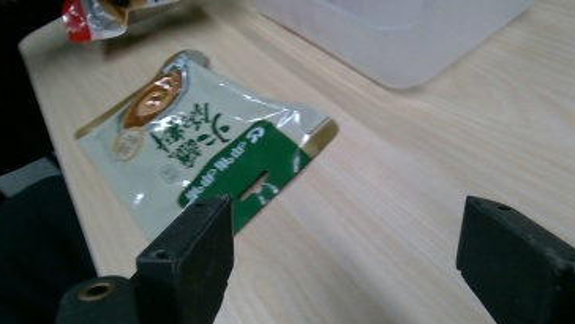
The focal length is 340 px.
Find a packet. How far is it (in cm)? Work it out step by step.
Pixel: (195, 138)
Edges: (126, 206), (262, 98)
Size in the image = sqrt((262 - 126)^2 + (206 - 98)^2) = 174 px
Real size ≈ 11.3 cm
Distance = focal length * real size / size in the image = 340 * 11.3 / 174 = 22.1 cm
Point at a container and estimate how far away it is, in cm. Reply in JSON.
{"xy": [400, 38], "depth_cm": 18.0}
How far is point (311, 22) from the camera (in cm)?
24.0
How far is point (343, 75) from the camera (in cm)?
24.7
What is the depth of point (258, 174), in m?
0.20
